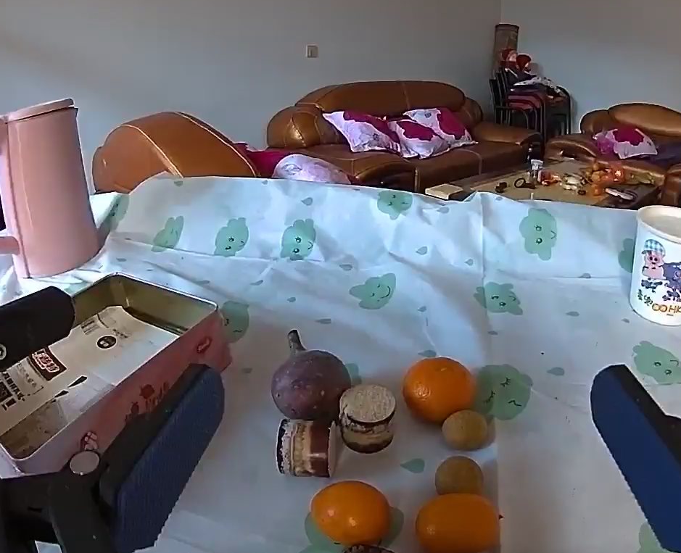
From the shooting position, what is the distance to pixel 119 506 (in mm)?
64

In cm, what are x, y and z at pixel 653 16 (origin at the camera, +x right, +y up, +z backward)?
(286.7, 243.0, -286.0)

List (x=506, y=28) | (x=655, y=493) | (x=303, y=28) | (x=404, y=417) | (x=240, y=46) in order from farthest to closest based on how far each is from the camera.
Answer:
(x=506, y=28) > (x=303, y=28) > (x=240, y=46) > (x=404, y=417) > (x=655, y=493)

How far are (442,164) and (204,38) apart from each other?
1719mm

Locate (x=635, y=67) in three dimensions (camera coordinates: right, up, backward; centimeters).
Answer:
(275.7, 197.2, -319.7)

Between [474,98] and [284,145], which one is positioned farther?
[474,98]

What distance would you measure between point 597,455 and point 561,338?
5.47 inches

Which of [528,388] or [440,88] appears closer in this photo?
[528,388]

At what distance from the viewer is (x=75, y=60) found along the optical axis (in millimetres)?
1940

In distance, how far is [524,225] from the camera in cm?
47.6

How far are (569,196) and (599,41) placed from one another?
2.920 meters

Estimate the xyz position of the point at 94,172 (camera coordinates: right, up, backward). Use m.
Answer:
(-1.176, 0.453, -1.832)

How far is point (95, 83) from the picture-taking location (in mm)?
2067

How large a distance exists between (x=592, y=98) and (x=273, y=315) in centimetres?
448.7

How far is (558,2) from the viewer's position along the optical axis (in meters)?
3.537

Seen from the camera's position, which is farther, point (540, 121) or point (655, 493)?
point (540, 121)

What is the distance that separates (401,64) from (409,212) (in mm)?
3424

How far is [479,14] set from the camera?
3.861 meters

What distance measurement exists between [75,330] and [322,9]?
3.152 m

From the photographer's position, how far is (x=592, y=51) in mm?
3471

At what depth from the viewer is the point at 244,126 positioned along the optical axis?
109.39 inches

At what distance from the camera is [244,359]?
0.353m

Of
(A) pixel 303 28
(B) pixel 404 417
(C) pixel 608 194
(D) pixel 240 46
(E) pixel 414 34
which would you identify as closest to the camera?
(B) pixel 404 417
